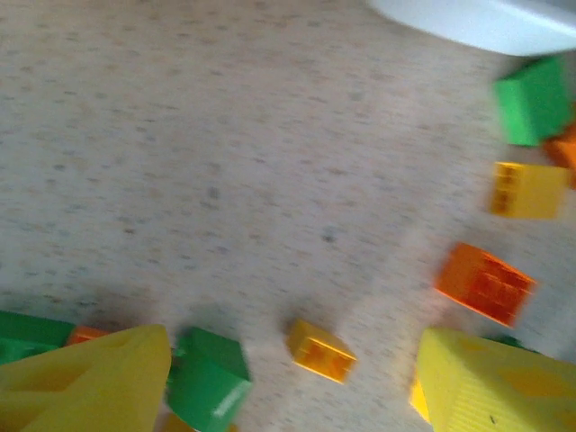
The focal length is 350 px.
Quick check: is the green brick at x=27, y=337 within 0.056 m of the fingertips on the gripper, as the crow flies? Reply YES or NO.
NO.
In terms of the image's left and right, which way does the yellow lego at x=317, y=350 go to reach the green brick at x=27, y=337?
Left.
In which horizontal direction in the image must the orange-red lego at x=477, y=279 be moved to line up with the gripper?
Left.
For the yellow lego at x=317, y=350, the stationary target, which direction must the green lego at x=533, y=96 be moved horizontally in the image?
Left.
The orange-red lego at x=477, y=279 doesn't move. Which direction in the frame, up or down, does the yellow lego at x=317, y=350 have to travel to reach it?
Up.
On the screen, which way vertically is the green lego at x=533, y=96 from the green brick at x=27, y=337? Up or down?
Up.
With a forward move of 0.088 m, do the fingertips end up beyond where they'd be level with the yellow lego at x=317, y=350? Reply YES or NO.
YES.
